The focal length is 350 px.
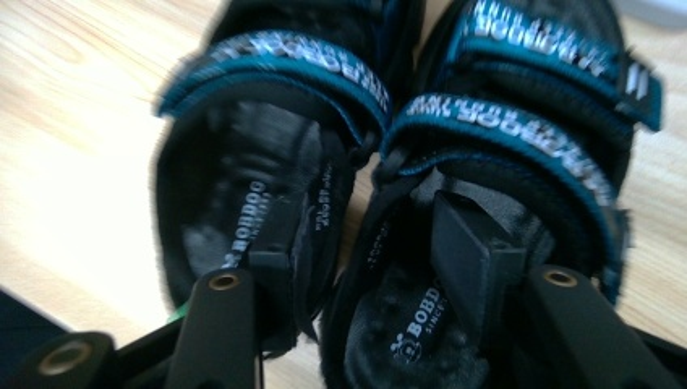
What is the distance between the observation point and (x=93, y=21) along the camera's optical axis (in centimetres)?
18.9

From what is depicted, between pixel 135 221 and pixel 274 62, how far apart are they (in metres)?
0.13

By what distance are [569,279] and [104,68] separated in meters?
0.23

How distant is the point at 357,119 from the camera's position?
99 millimetres

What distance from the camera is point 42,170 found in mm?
188

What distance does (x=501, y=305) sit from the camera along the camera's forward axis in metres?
0.07

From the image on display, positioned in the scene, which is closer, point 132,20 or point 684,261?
point 684,261

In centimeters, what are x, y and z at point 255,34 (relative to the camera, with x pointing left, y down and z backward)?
(2.4, -4.3, -9.6)

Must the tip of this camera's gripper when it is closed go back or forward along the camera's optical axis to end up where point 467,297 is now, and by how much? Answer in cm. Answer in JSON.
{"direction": "back", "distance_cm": 3.4}

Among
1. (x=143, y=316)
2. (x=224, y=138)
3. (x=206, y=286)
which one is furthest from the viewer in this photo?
(x=143, y=316)

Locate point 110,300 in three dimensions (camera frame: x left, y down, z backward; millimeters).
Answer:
(119, 55, -179)

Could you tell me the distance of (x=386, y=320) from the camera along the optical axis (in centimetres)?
13.2

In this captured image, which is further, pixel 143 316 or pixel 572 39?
pixel 143 316

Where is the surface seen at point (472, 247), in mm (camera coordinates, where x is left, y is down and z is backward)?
(-28, 11, -75)

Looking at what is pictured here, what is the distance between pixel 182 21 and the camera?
0.600 feet

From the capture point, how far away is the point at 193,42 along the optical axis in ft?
0.60

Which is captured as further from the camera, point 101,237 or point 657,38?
point 101,237

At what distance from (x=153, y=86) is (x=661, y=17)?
0.24 meters

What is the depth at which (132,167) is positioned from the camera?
18.2cm

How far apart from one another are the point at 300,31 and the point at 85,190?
14.8 cm

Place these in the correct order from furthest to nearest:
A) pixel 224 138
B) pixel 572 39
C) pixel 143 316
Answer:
1. pixel 143 316
2. pixel 224 138
3. pixel 572 39

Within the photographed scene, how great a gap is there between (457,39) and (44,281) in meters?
0.23

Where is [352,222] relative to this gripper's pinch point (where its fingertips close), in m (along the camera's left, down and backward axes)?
(0.004, 0.007, -0.054)

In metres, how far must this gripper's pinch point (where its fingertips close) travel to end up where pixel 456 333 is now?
0.05

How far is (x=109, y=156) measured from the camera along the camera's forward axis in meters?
0.18

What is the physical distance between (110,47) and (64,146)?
59 mm

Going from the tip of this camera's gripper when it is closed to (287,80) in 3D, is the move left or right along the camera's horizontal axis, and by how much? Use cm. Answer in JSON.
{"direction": "left", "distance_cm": 2.4}
